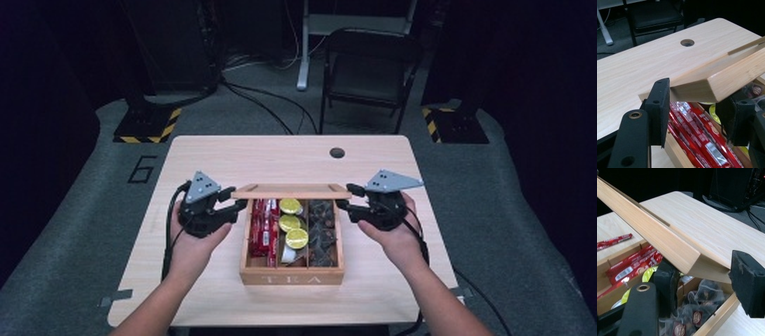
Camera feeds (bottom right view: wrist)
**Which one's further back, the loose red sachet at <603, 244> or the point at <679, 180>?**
The point at <679, 180>

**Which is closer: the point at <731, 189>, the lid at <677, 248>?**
The lid at <677, 248>

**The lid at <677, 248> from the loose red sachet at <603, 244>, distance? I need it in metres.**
About 0.411 metres

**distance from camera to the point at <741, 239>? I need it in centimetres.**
About 46.2 centimetres

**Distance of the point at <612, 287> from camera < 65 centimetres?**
Yep

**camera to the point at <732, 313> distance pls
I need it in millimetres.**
About 296 millimetres

